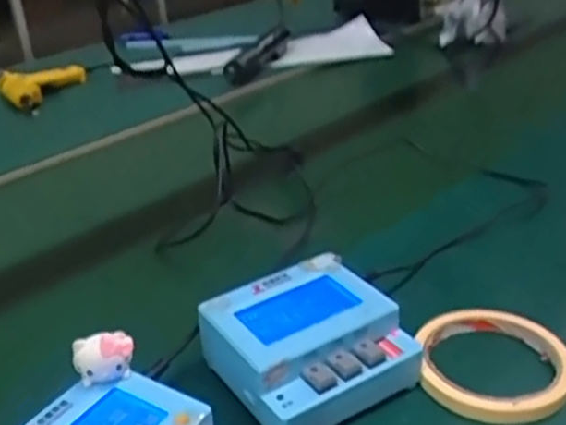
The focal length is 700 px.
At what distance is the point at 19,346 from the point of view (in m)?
0.61

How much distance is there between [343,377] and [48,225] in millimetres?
446

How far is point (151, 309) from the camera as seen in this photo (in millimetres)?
613

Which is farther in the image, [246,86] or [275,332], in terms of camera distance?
[246,86]

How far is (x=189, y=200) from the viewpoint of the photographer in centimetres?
60.4

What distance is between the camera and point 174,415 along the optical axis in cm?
35.1

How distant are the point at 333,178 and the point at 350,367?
1.154ft

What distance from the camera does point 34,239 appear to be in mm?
744

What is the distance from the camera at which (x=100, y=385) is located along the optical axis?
0.37 m

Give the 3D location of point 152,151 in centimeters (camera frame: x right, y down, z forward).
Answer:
(-12.1, -5.6, 65.1)

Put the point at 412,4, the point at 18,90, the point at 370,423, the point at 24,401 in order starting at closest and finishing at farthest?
1. the point at 370,423
2. the point at 24,401
3. the point at 18,90
4. the point at 412,4

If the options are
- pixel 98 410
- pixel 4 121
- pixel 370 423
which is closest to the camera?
pixel 98 410

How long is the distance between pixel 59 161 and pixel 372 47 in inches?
26.39

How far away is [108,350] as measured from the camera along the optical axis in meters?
0.36

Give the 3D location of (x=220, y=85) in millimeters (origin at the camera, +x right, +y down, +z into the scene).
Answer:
(-93, -188, 1034)

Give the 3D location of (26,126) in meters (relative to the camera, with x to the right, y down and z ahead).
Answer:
(-0.400, -0.134, 1.078)

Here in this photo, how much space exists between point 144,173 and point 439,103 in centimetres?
71.1

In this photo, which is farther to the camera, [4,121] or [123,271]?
[4,121]

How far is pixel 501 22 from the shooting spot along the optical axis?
1.12 meters

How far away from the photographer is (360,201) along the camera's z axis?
2.313ft

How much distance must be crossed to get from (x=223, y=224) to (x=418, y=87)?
68.9cm

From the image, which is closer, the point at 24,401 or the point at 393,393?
the point at 393,393

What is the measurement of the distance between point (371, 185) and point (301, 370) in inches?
13.19
